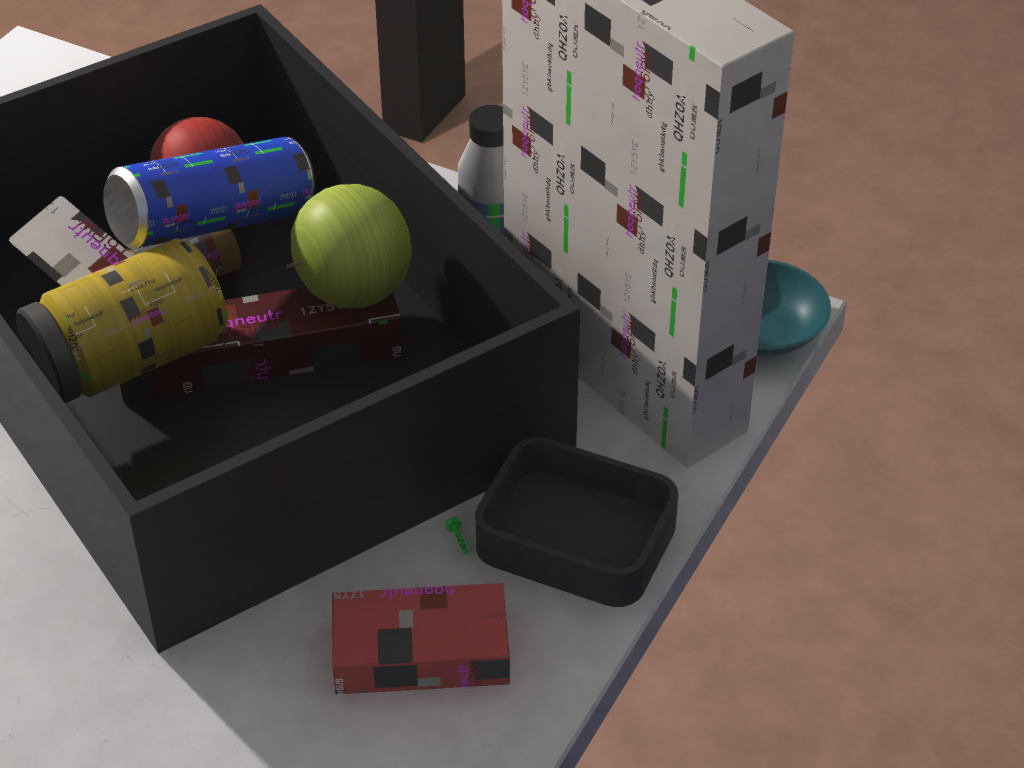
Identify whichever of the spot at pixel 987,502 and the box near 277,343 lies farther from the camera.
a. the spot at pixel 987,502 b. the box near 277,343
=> a.
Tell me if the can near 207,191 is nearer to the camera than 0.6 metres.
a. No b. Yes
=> a.
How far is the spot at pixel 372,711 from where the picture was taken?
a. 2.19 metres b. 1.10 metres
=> b.
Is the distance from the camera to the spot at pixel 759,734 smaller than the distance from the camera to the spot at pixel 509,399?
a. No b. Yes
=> a.
